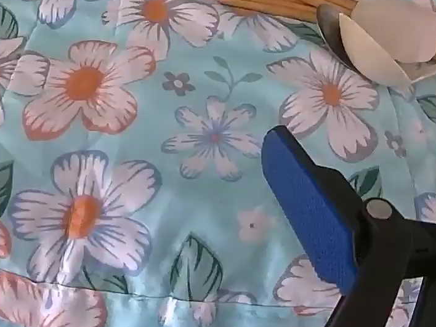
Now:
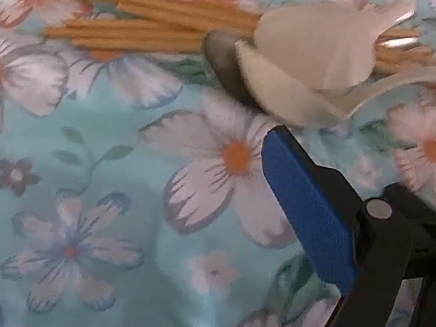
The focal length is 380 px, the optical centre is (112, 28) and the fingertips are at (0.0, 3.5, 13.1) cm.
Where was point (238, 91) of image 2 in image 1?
[338, 50]
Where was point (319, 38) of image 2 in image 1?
[398, 25]
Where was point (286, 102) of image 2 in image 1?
[371, 63]
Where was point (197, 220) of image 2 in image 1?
[300, 130]
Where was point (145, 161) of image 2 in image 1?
[269, 85]
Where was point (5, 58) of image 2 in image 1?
[172, 2]
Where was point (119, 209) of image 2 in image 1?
[249, 115]
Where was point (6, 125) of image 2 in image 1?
[171, 49]
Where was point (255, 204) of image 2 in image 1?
[340, 127]
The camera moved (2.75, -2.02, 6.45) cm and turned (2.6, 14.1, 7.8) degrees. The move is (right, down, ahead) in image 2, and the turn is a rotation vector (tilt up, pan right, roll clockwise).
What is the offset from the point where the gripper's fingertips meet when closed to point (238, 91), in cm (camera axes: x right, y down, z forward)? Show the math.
In image 1: (338, 50)
Lens distortion: too large to triangulate
Depth ~ 14.6 cm
Right of the camera ~ 5.1 cm
Down from the camera ~ 2.5 cm
From the fingertips = (right, down, depth) - fingertips = (5.1, 2.5, 14.6) - (0.0, 3.5, 13.1) = (5.1, -1.0, 1.5) cm
Between the fingers? no
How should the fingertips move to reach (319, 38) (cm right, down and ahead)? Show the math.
In image 1: (398, 25)
Lens distortion: too large to triangulate
Depth ~ 16.9 cm
Right of the camera ~ 10.3 cm
Down from the camera ~ 0.5 cm
From the fingertips = (right, down, depth) - fingertips = (10.3, 0.5, 16.9) - (0.0, 3.5, 13.1) = (10.3, -3.0, 3.8) cm
Between the fingers? no
